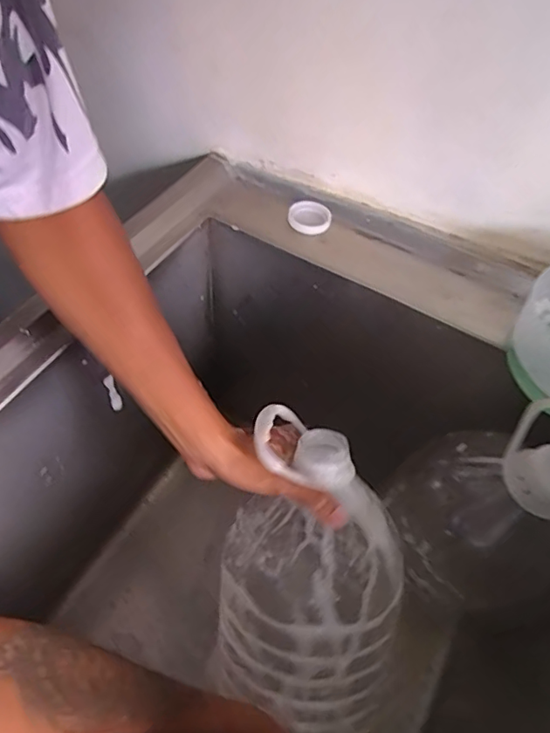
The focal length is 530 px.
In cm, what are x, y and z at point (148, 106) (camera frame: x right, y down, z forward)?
(-14.0, -28.9, 59.1)

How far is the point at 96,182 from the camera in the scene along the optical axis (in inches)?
13.63

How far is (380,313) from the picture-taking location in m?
0.533

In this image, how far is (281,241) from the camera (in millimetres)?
553

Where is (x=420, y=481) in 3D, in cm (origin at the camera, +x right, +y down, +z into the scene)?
(14.5, 11.4, 52.9)

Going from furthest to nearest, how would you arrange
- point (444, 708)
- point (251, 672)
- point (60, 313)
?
point (444, 708) → point (251, 672) → point (60, 313)

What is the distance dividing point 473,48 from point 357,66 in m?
0.106

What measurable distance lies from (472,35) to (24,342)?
1.447 ft

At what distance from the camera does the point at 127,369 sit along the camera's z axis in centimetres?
40.3

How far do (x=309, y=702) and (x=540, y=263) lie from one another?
469 mm

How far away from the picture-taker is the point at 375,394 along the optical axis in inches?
22.72

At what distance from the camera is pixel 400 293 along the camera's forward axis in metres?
0.522

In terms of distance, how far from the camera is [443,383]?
52.2cm

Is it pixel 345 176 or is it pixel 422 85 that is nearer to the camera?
pixel 422 85

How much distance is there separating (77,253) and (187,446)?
0.168m

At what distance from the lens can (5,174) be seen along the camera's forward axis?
0.332m

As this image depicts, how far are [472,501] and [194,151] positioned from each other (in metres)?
0.476

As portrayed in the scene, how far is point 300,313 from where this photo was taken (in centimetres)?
59.8

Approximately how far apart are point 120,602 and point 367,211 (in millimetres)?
575

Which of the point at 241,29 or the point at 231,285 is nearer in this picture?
the point at 241,29

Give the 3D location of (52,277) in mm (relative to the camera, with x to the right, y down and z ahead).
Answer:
(-159, -64, 380)

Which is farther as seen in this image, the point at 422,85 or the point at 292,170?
the point at 292,170

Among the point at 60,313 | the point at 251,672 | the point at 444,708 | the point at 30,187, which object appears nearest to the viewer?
the point at 30,187
